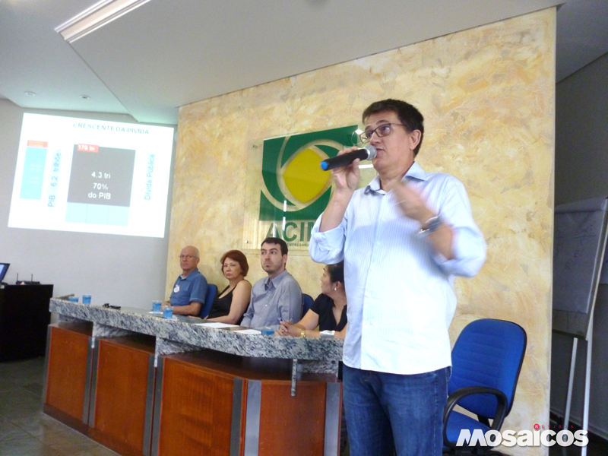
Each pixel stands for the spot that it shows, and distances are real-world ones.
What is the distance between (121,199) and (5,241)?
1472 millimetres

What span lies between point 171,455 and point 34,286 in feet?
13.0

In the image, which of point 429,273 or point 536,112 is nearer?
point 429,273

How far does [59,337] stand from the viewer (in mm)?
3303

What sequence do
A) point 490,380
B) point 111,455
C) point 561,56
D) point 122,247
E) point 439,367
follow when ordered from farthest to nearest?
point 122,247 > point 561,56 > point 111,455 > point 490,380 > point 439,367

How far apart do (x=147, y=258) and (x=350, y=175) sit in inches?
204

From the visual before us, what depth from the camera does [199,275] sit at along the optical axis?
449cm

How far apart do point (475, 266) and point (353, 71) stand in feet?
10.4

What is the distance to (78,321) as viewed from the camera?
139 inches

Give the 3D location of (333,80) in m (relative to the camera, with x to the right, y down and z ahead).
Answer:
(0.25, -1.26, 4.08)

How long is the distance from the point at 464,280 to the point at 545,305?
513mm

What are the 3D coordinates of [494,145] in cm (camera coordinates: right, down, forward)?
(126, -55, 318)

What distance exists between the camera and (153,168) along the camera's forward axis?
5914mm

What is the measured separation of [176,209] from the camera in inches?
208

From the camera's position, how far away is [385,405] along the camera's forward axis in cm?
117

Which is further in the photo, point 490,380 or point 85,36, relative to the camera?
point 85,36

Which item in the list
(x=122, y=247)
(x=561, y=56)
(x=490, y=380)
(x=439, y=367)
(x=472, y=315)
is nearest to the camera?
(x=439, y=367)

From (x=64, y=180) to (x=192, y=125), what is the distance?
183 centimetres

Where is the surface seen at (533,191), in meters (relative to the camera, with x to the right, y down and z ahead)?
(1.44, -0.23, 3.02)

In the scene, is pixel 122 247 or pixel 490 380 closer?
pixel 490 380

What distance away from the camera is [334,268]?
268 cm

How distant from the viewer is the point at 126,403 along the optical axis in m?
2.65

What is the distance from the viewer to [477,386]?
2059mm
